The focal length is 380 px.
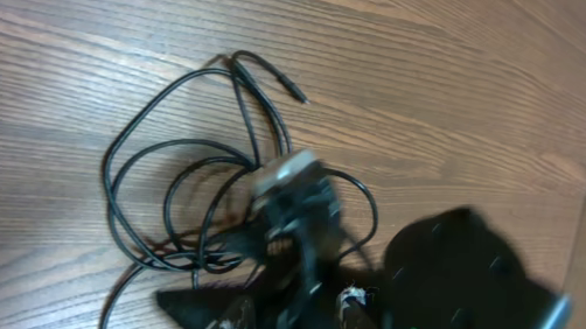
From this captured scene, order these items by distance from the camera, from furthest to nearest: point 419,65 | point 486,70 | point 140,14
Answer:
point 486,70
point 419,65
point 140,14

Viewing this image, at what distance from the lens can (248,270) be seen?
38.8 centimetres

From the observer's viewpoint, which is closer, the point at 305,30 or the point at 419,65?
the point at 305,30

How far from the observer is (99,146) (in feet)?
0.991

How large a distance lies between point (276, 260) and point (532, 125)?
2.023 ft

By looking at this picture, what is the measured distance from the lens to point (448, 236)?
0.528 feet

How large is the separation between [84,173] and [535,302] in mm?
304

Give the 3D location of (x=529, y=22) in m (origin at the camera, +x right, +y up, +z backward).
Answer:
(0.378, 0.226, -0.602)

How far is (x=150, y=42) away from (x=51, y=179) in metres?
0.130

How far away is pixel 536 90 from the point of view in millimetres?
646

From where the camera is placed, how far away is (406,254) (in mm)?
160

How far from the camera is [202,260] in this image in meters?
0.349

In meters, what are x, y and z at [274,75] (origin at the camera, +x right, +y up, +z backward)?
(-0.017, 0.086, -0.374)

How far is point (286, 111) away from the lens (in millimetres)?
388

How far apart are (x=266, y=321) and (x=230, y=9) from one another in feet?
0.869

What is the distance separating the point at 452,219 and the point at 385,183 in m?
0.317

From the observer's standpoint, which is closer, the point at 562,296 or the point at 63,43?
the point at 562,296

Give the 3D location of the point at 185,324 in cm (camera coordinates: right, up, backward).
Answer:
(-7.1, -10.6, -24.6)

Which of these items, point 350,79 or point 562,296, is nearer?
point 562,296

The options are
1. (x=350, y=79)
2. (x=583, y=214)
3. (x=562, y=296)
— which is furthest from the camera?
(x=583, y=214)

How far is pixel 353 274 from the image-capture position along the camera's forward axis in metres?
0.233

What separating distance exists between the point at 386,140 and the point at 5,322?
410 mm

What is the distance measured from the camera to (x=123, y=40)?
30.1 cm
